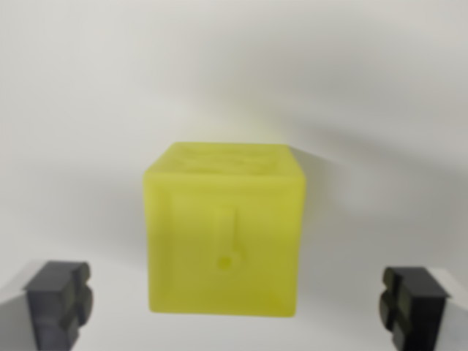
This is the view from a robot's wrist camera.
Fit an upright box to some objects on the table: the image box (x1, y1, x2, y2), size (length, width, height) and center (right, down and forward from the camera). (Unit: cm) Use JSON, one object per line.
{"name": "yellow cube", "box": [143, 143, 305, 317], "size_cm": [5.1, 5.0, 5.5], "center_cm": [-0.3, 1.6, 14.7]}

